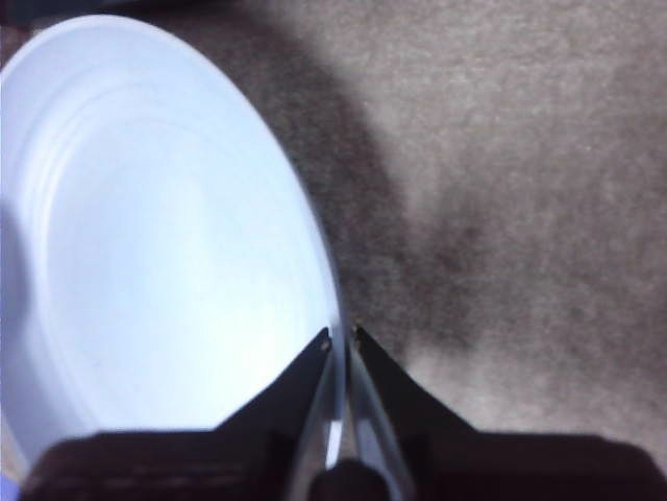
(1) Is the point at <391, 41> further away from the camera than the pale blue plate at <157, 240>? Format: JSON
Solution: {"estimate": false}
